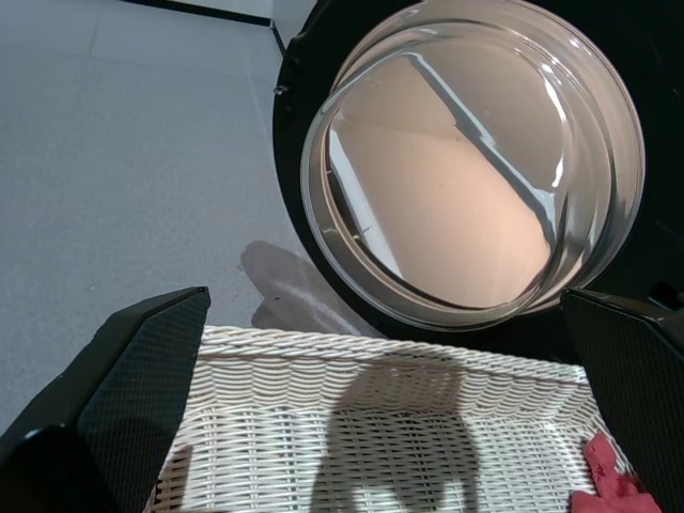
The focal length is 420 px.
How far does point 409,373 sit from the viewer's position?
317mm

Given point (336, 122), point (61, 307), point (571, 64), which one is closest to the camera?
point (571, 64)

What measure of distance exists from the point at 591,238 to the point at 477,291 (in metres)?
0.102

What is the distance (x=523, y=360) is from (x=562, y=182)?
15.2 cm

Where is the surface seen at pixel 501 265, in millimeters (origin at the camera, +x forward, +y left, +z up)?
(354, -138, -4)

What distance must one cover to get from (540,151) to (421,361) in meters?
0.176

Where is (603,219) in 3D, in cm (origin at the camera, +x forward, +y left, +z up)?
(30.3, -19.4, 3.0)

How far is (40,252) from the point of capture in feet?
2.032

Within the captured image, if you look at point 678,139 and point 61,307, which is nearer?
point 678,139

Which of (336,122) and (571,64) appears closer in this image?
(571,64)

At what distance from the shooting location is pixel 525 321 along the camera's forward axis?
0.405 m

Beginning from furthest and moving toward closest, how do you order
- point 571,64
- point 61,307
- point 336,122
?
point 61,307, point 336,122, point 571,64

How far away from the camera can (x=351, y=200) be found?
1.351ft

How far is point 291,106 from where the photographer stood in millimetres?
442

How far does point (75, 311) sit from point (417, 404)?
1.620ft

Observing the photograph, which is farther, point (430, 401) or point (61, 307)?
point (61, 307)

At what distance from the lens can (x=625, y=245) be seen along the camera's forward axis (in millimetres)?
319

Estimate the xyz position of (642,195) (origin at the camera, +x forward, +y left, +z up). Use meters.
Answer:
(0.296, -0.218, 0.048)

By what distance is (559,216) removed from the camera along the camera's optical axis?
310 mm

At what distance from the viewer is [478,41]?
286 millimetres

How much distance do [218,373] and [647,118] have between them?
1.083 ft

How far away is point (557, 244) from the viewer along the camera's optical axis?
32.0 cm

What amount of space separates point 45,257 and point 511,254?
2.118ft
